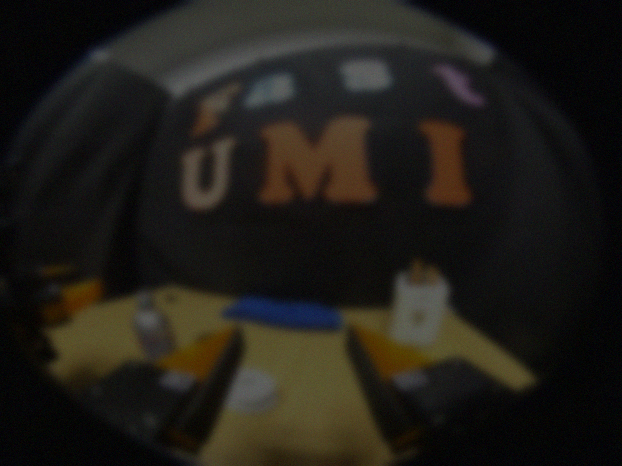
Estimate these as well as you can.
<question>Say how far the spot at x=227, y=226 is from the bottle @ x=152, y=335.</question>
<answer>52.6 cm</answer>
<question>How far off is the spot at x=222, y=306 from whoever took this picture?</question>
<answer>The spot at x=222, y=306 sits about 58.8 cm away.</answer>
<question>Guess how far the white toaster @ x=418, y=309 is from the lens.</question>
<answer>About 32.1 cm.</answer>
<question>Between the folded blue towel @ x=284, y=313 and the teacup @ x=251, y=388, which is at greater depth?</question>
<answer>The folded blue towel is deeper.</answer>
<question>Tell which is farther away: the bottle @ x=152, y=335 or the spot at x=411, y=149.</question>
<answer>The spot at x=411, y=149 is farther.</answer>
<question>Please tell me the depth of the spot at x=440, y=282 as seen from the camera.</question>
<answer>About 36.3 cm.</answer>
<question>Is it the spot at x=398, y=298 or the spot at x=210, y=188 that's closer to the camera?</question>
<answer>The spot at x=398, y=298 is in front.</answer>
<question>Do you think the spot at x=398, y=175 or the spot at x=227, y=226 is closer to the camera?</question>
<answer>The spot at x=398, y=175.</answer>
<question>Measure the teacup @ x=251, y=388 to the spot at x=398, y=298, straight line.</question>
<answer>Roughly 31.2 cm.</answer>
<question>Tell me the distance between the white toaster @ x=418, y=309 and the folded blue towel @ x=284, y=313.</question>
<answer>My estimate is 34.7 cm.</answer>
